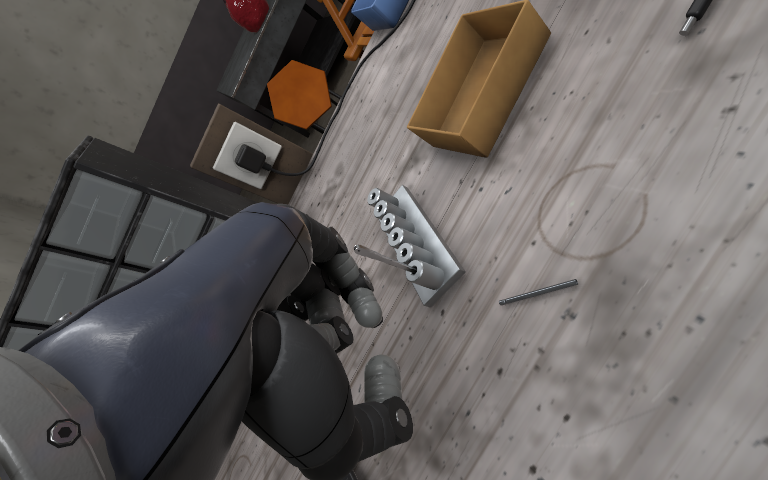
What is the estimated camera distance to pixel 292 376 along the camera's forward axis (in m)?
0.093

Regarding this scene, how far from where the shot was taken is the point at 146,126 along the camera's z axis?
3.038 m

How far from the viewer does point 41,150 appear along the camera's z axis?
278.0cm

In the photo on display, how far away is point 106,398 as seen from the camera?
0.061 metres

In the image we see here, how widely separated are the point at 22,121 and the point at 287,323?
12.279 feet

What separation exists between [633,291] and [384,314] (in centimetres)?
23.1

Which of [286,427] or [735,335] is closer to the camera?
[286,427]

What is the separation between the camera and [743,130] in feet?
0.712

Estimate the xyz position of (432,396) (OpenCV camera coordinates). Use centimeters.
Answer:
(4.2, 13.4, 31.9)

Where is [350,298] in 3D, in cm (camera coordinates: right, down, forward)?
(-1.7, 2.9, 18.6)

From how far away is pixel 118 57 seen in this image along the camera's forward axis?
2.798 m

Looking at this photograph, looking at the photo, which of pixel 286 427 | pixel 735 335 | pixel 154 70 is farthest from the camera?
pixel 154 70

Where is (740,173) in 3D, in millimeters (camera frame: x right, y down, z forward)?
(203, -38, 212)

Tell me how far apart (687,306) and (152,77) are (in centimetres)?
364.0

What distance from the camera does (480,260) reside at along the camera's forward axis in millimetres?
326

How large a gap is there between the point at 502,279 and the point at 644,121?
0.150 m

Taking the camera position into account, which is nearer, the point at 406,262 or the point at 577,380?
the point at 577,380

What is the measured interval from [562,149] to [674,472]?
0.222 meters

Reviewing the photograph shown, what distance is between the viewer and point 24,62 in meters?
2.567

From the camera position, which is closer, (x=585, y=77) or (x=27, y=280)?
(x=585, y=77)

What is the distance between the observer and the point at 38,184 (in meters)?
2.845

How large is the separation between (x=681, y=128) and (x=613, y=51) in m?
0.095

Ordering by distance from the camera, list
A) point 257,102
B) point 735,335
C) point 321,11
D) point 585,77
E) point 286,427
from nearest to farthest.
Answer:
point 286,427 → point 735,335 → point 585,77 → point 257,102 → point 321,11
